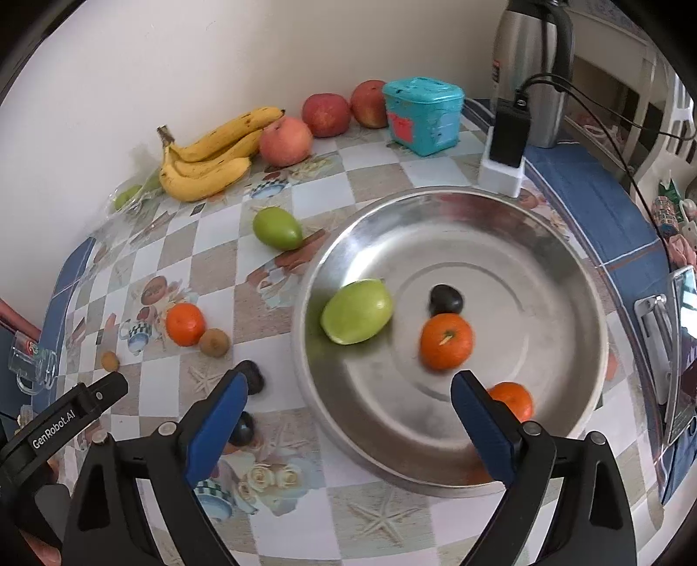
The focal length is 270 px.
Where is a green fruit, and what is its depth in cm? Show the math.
Location: (356, 313)
Opposite edges: (323, 329), (390, 295)
Size in the image = √((390 − 323)² + (329 − 295)²) = 75 px
Physical size ≈ 5.1 cm
Distance = focal length × physical size / size in the image = 270 × 5.1 / 75 = 18.4 cm
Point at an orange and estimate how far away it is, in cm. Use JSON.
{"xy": [446, 342], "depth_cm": 15.6}
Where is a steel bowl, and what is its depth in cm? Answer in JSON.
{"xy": [533, 311], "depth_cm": 18.0}
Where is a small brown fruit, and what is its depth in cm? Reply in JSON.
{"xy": [214, 342], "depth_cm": 20.2}
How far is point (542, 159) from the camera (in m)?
0.264
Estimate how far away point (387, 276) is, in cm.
22.0
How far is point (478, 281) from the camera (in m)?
0.204
